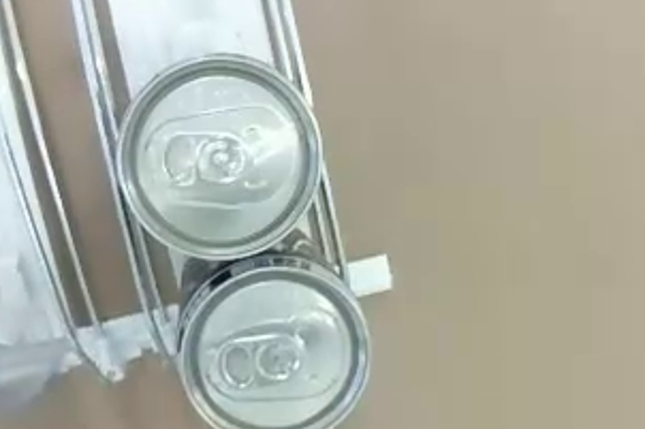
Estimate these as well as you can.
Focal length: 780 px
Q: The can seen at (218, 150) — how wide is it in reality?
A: 5.4 cm
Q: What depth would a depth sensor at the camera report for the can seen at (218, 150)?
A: 20.2 cm
